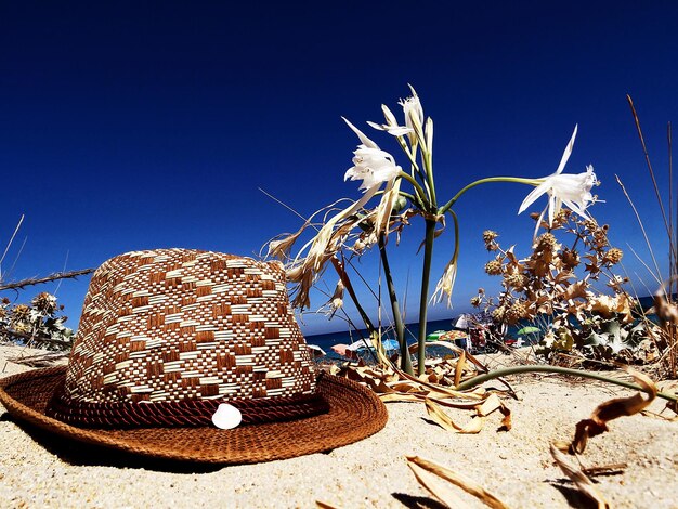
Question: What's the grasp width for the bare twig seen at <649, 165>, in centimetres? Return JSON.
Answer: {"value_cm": 0.3}

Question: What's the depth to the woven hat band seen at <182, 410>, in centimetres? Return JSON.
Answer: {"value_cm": 37.6}

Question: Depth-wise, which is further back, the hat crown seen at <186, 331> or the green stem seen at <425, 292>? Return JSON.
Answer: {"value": "green stem"}

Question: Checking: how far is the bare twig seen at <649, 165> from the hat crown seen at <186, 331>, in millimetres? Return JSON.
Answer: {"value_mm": 389}

